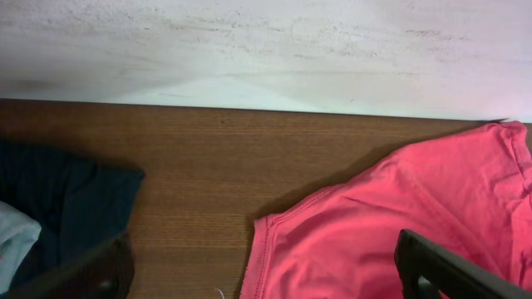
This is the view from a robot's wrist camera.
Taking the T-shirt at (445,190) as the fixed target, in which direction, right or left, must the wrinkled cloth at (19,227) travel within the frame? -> Right.
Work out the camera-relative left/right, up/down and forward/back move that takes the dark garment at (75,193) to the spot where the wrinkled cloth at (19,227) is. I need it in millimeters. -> 25 mm left, then 21 mm down, then 22 mm back.
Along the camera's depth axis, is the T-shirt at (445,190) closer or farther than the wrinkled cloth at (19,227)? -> Farther.
